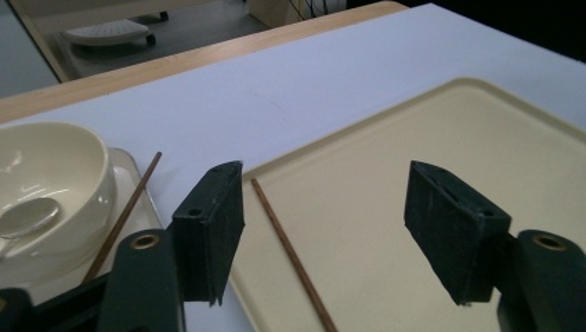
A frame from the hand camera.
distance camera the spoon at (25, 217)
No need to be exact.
9 inches.
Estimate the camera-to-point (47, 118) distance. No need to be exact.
13 inches.
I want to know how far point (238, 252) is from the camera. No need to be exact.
9 inches.
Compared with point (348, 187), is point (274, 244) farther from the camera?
No.
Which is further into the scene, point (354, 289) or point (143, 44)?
Point (143, 44).
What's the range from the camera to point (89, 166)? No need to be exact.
9 inches.
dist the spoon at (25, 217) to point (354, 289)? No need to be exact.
10 inches.
